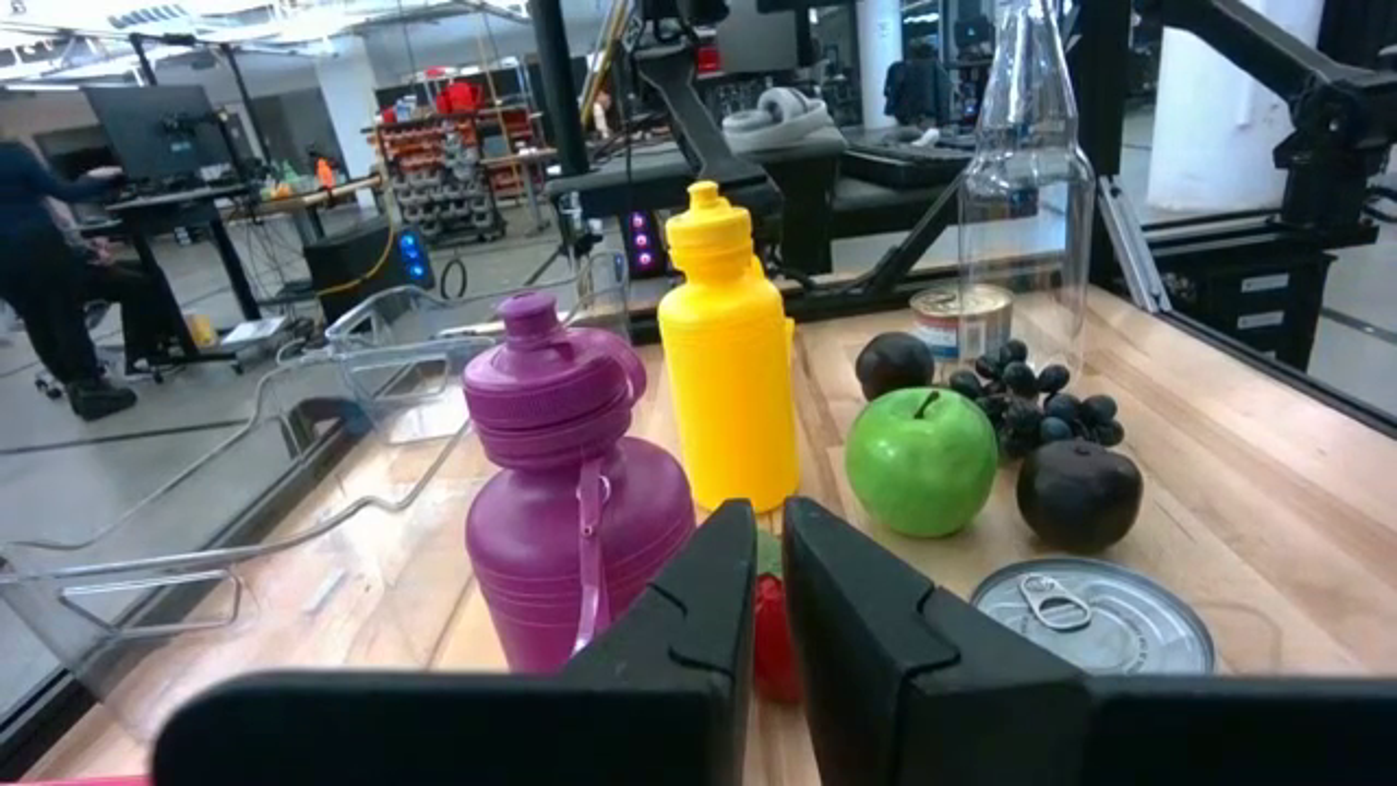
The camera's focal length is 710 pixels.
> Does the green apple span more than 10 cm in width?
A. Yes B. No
B. No
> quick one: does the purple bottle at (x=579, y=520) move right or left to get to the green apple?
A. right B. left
A. right
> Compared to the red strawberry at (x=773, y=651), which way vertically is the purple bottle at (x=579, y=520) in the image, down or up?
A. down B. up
B. up
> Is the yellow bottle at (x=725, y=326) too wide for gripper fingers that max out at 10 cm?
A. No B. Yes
A. No
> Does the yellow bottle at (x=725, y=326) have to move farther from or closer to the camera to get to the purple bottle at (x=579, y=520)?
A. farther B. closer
B. closer
